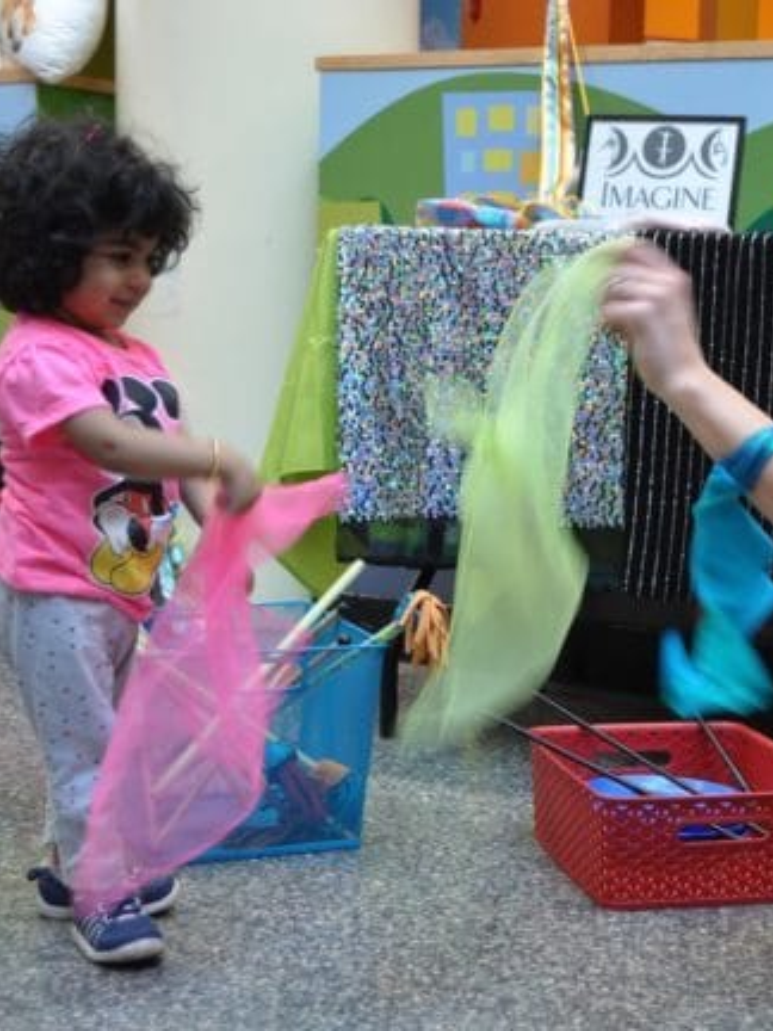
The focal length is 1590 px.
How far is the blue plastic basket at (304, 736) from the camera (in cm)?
212.1
